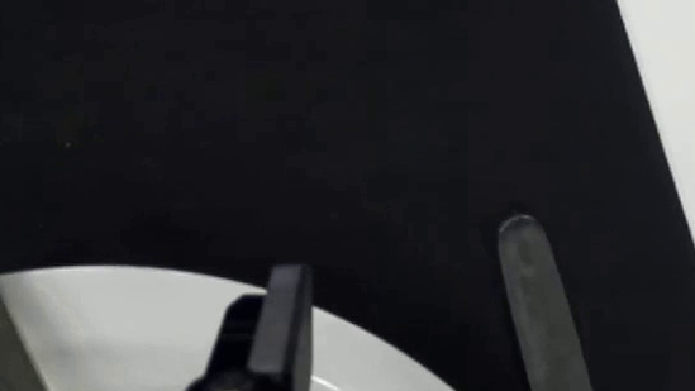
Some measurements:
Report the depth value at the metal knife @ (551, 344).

0.232 meters

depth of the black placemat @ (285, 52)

0.220 meters

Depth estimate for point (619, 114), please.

0.221 meters

